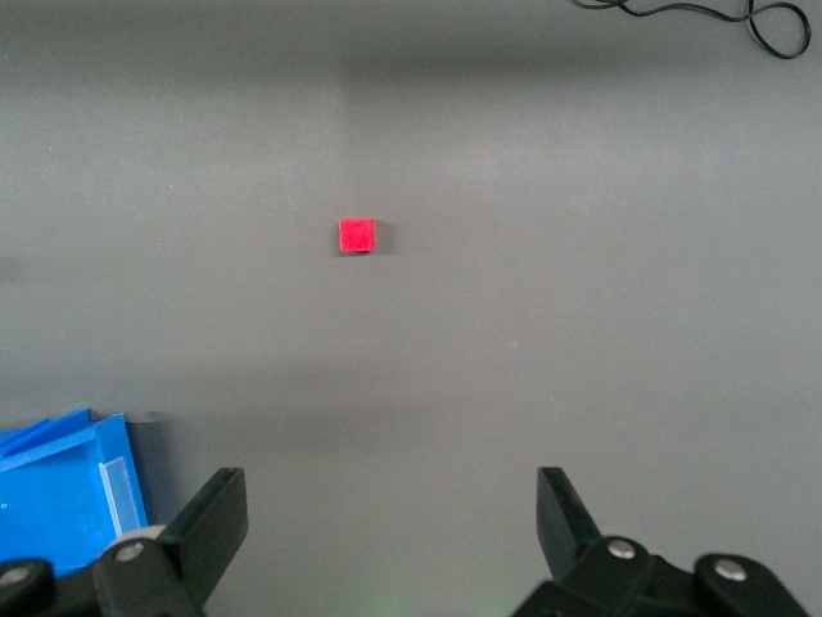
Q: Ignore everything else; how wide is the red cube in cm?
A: 4.1
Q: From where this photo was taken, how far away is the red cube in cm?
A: 58.4
